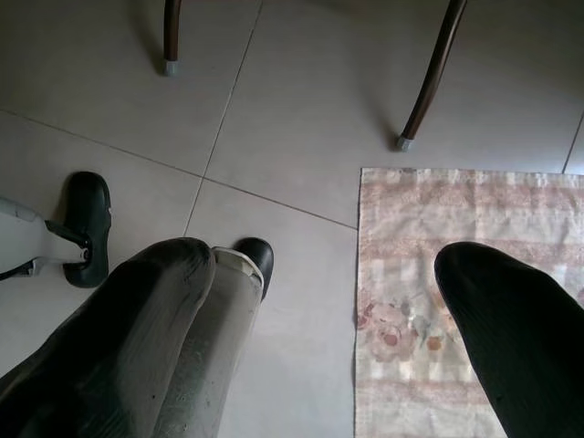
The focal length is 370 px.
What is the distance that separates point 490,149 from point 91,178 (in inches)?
27.42

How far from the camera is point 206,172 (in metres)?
0.649

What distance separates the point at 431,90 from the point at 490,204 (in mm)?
239

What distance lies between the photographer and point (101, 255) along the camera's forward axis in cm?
63.0

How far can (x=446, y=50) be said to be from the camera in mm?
524

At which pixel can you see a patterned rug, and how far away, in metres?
(401, 274), 0.647 metres

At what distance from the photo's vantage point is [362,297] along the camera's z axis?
2.121 ft

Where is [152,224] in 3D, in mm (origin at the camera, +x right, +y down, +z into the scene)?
(-245, 16, 649)

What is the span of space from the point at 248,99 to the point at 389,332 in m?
0.477

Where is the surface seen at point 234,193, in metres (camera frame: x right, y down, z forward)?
(-0.102, -0.036, 0.649)

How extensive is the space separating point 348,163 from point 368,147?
46mm

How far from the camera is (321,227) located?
2.129ft

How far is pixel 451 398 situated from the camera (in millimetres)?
643

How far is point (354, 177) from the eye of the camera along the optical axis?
0.649 meters

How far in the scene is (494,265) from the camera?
0.271 feet
